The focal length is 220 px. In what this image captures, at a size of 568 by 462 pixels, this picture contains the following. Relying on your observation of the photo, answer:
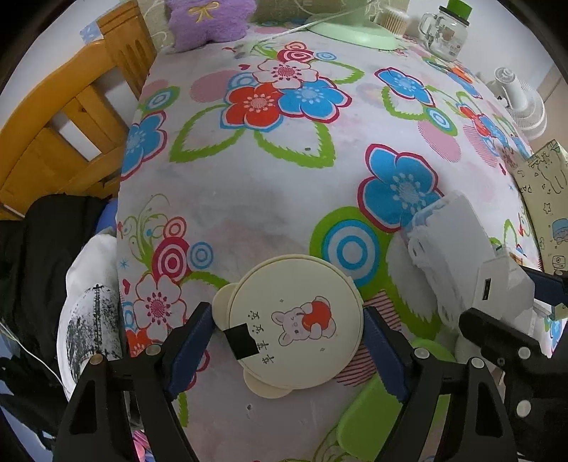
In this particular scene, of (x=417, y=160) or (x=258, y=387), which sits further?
(x=417, y=160)

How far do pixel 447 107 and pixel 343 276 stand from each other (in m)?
0.271

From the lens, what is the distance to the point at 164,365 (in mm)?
64

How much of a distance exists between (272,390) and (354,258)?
0.090 m

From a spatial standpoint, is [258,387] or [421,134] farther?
[421,134]

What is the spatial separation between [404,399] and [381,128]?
194 mm

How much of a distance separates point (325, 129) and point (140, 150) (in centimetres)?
16.3

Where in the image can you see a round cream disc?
(301, 284)

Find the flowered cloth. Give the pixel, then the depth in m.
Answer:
(248, 199), 0.137 m

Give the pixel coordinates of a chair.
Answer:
[53,124]

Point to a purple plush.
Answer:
[209, 21]

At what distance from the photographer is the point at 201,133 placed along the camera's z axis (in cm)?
15.4

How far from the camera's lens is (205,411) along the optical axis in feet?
0.331

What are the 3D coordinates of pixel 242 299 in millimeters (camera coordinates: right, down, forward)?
(-23, 27, 112)

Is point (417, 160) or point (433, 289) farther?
point (417, 160)

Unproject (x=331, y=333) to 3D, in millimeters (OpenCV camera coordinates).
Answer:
(24, 45, 107)

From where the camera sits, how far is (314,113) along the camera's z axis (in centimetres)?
16.0

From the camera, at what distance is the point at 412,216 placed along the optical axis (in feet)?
0.444

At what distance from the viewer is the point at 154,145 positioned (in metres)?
0.152

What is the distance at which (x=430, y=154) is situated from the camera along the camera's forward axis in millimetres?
152

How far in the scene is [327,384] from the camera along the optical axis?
0.353 feet
